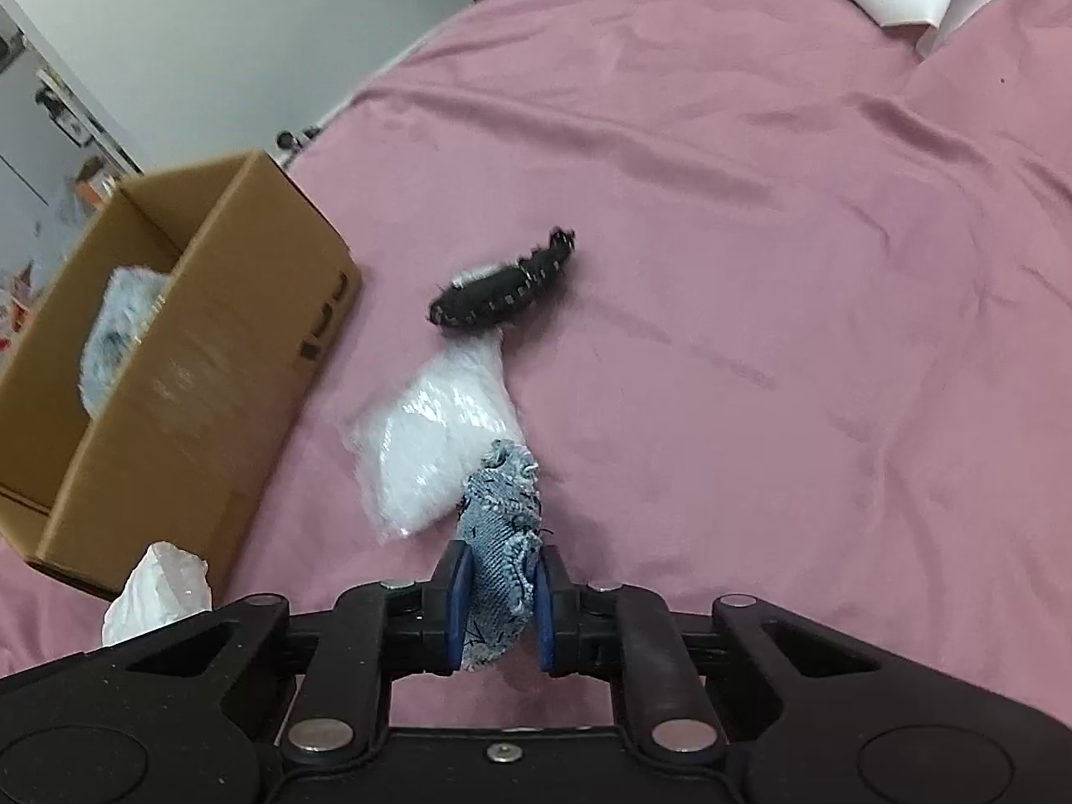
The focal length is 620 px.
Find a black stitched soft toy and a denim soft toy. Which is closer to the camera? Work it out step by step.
Black stitched soft toy: pixel (500, 289), depth ≈ 23.3 cm
Denim soft toy: pixel (500, 550), depth ≈ 13.1 cm
Depths: 13.1 < 23.3
Closer: denim soft toy
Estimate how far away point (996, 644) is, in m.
0.119
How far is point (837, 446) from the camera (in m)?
0.170
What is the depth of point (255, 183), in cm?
23.6
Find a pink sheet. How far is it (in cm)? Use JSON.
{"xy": [820, 359], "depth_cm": 18.7}
